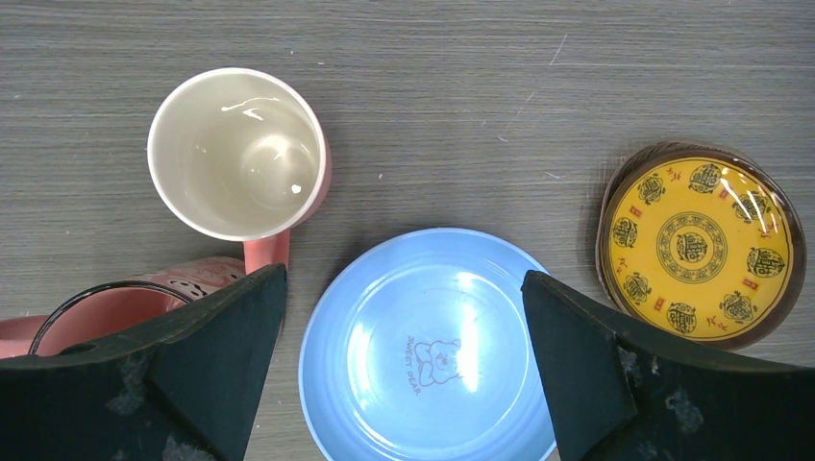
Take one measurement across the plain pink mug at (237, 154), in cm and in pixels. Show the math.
Real size ~ 8.5 cm
Edge pixels: (166, 98), (311, 213)
Apparent size = sqrt((311 - 166)**2 + (213 - 98)**2) = 185 px
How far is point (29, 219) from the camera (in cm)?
28.2
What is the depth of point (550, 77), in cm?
31.4
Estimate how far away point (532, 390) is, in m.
0.313
